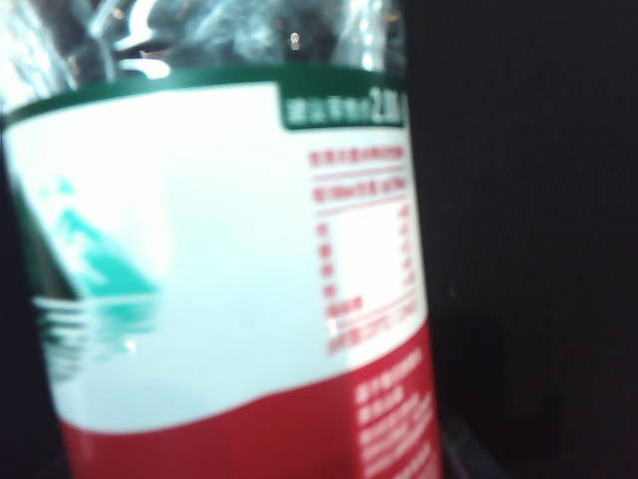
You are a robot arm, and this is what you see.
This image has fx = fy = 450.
> Give the vertical distance between the gripper's pointing direction and the bottle in the hand-mounted camera view. Report lengths in cm. Roughly is fine.
6 up
